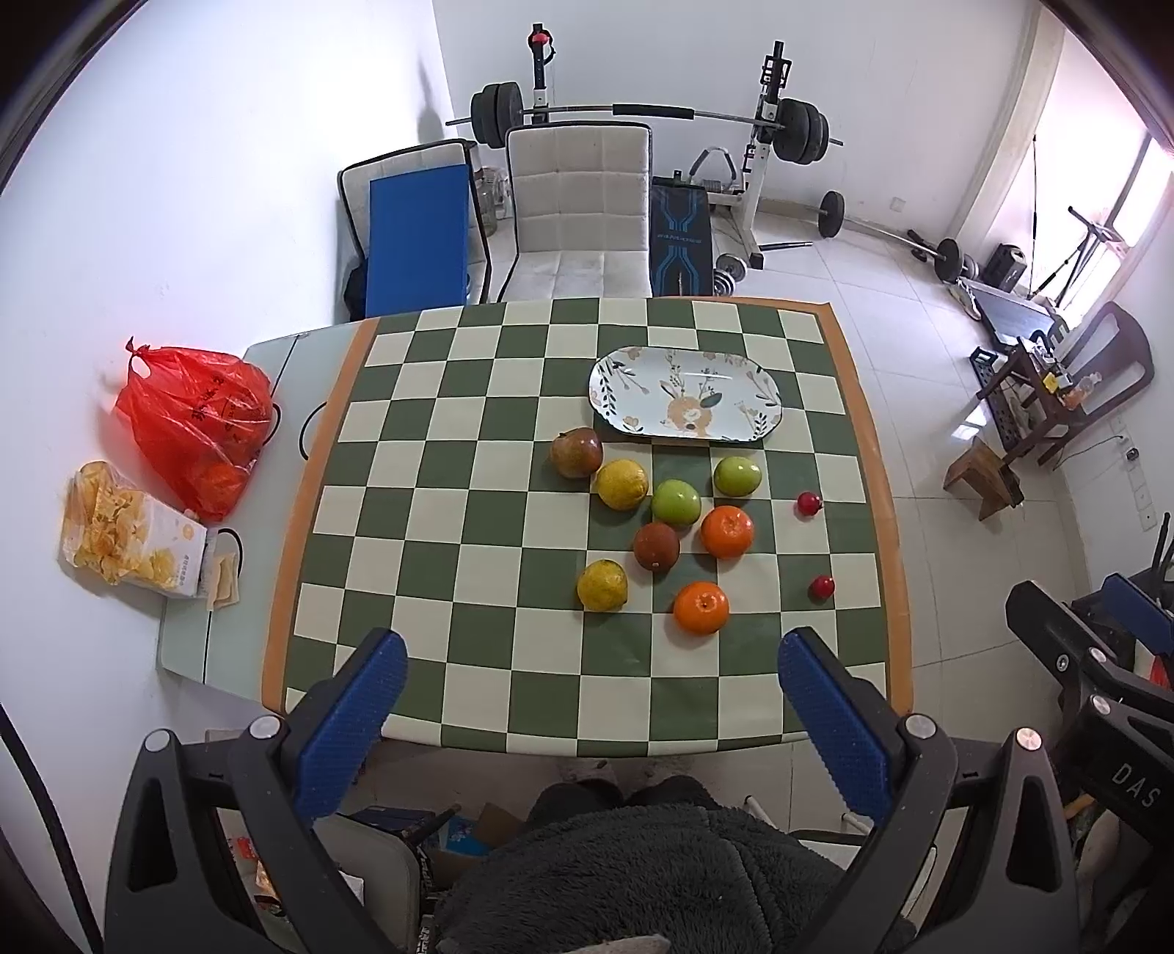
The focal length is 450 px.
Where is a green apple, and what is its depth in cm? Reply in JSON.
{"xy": [674, 501], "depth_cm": 51.0}
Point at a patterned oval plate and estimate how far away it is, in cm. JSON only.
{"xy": [658, 392], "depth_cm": 62.2}
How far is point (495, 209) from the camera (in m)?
1.951
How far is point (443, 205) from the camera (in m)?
0.967
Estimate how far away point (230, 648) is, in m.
0.479
